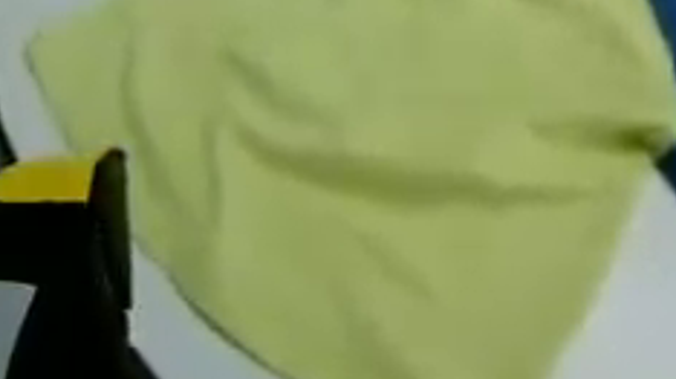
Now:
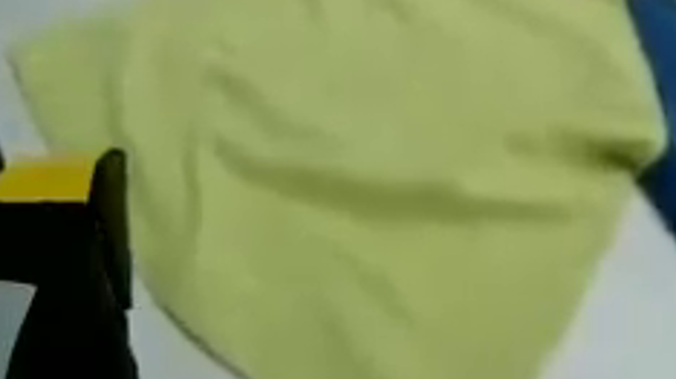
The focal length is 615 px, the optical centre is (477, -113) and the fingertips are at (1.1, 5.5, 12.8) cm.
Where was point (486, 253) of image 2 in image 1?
[505, 237]
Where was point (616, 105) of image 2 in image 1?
[633, 86]
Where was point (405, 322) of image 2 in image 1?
[425, 307]
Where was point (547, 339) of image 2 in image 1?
[566, 324]
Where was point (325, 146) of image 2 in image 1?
[340, 131]
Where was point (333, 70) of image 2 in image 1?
[348, 54]
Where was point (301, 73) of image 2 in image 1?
[317, 57]
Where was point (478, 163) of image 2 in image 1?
[494, 147]
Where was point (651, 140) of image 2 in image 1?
[669, 121]
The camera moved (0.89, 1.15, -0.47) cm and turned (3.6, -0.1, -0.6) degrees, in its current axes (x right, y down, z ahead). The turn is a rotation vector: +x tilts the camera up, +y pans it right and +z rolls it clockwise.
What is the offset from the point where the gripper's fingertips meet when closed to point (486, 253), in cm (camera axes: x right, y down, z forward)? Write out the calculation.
In image 1: (505, 237)
Lens distortion: too large to triangulate
Depth by eye ≈ 27.5 cm
Right of the camera ≈ 0.5 cm
Down from the camera ≈ 18.7 cm
Offset = (right, down, depth) - fingertips = (0.5, 18.7, 27.5) - (1.1, 5.5, 12.8) = (-0.6, 13.2, 14.7) cm
Is that point where the fingertips would close? no
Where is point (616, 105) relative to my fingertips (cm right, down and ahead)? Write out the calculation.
In image 1: (633, 86)
Lens distortion: too large to triangulate
Depth by eye ≈ 36.2 cm
Right of the camera ≈ 8.8 cm
Down from the camera ≈ 13.7 cm
Offset = (right, down, depth) - fingertips = (8.8, 13.7, 36.2) - (1.1, 5.5, 12.8) = (7.7, 8.2, 23.4) cm
Is that point where the fingertips would close? no
